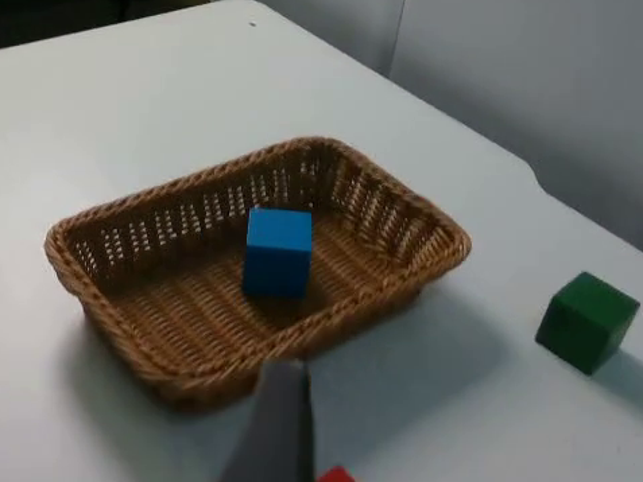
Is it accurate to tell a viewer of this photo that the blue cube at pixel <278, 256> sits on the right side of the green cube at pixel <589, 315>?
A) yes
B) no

B)

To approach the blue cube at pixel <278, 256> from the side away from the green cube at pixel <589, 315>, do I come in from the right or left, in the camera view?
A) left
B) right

A)

